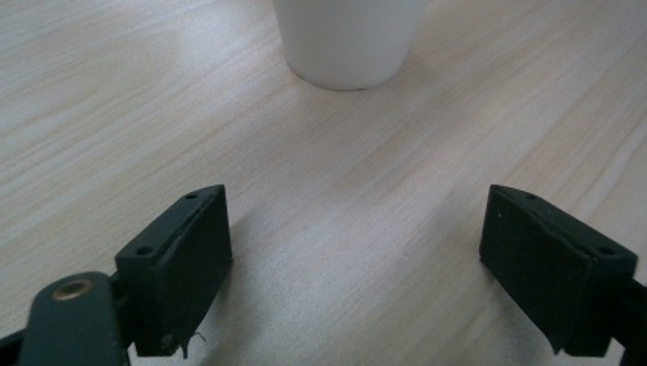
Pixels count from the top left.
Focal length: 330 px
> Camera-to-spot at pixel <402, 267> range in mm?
Somewhere near 114 mm.
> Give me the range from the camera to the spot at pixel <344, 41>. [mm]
Somewhere near 129 mm.
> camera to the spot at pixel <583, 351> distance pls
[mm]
67 mm or so.
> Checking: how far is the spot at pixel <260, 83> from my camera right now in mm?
Somewhere near 159 mm.
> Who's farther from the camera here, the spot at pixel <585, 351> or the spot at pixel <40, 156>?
Farther: the spot at pixel <40, 156>
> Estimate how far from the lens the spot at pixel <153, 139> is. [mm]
That's 141 mm.
